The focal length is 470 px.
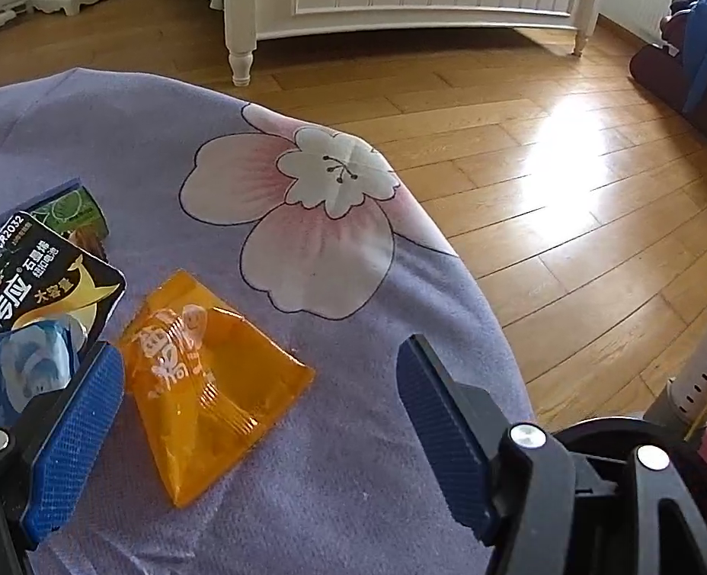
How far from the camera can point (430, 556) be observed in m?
0.14

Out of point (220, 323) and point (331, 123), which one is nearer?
point (220, 323)

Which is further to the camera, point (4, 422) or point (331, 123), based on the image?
point (331, 123)

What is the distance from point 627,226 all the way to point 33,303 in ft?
4.49

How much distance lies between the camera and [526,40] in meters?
2.01

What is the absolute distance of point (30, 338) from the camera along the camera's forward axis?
0.431 ft

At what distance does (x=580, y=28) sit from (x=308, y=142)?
238.6 centimetres

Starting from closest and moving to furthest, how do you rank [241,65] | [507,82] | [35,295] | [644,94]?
[35,295] < [241,65] < [507,82] < [644,94]

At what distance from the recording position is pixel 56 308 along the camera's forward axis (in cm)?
16.5

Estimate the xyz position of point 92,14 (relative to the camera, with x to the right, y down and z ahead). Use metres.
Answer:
(-1.234, -1.324, 1.742)

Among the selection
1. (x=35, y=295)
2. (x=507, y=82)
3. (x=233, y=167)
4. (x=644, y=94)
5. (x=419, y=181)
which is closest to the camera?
(x=35, y=295)

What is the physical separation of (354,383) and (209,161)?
143 millimetres

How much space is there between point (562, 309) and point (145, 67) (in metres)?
1.49

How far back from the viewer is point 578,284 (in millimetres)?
995

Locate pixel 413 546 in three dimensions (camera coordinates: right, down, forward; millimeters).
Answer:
(23, 85, 137)

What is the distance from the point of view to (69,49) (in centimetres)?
147.6

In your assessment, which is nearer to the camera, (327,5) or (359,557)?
(359,557)

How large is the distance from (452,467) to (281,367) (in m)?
0.09

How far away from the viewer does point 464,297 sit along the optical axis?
0.666 feet

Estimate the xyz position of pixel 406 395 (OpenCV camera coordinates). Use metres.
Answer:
(0.014, 0.027, 0.115)

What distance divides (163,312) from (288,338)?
52 mm

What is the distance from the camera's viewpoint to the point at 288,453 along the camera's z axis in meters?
0.15

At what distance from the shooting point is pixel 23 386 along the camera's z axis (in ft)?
0.43
